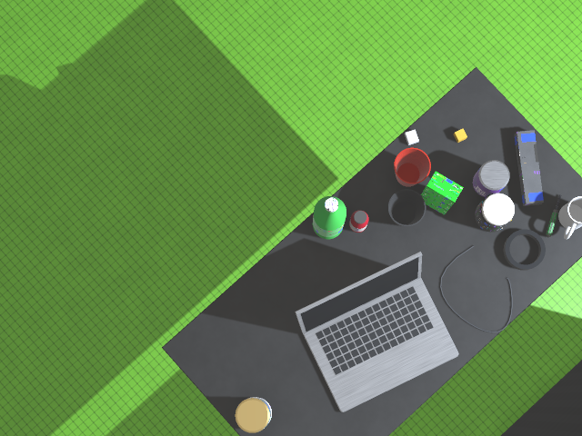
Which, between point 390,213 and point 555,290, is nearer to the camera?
point 390,213

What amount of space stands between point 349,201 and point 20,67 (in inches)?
57.84

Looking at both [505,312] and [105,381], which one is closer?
[505,312]

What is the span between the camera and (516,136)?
301.6 cm

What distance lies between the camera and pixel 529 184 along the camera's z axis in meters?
2.985

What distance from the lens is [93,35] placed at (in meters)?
3.986

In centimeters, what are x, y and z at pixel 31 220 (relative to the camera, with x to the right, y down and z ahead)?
(-82.7, 0.7, 389.5)

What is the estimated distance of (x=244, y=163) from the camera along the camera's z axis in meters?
3.921

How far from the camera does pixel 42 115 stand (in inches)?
155.38

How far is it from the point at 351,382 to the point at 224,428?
37.95 inches

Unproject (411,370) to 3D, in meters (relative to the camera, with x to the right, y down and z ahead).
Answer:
(0.290, 0.366, 2.941)

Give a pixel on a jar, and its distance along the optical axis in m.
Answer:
(495,213), 2.902 m

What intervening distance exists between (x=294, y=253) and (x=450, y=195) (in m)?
0.425

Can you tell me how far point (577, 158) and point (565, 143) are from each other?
6.4 centimetres

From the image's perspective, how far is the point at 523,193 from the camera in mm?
2995

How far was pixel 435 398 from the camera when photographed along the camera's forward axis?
3809 mm

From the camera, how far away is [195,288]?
386.2 cm
